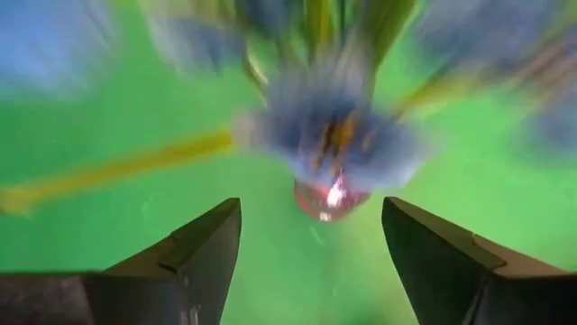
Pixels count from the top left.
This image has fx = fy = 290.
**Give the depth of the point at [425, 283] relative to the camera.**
Around 8.3 centimeters.

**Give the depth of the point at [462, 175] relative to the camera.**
Around 29.9 centimeters.

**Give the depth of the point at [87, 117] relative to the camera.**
Around 33.4 centimeters.

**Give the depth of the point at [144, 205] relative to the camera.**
Around 30.9 centimeters.

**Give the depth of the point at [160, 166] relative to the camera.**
Around 31.7 centimeters.

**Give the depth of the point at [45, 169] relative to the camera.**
Around 32.4 centimeters.

